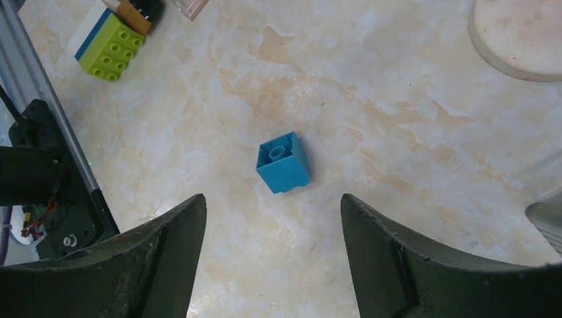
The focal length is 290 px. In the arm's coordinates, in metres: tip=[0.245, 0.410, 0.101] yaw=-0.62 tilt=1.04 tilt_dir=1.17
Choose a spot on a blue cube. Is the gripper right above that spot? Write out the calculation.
Blue cube: at (281, 168)
Going straight down, the gripper lands at: (312, 199)
Gap right in the picture ≈ -0.015 m
Gap up in the picture ≈ 0.023 m
Picture right, in the arm's axes = (cos(yaw), sin(yaw)) = (cos(-0.62), sin(-0.62)) = (0.814, -0.581)
Picture up, in the arm's axes = (-sin(yaw), cos(yaw)) = (0.581, 0.814)
Move = gap right × picture right + gap up × picture up = -0.015 × (0.814, -0.581) + 0.023 × (0.581, 0.814) = (0.001, 0.027) m
Target = tip + move = (0.245, 0.410) + (0.001, 0.027) = (0.246, 0.437) m
Distance to move = √(0.001² + 0.027²) = 0.027 m
Lined up (within 0.02 m)? 0.027 ≥ 0.02, so no
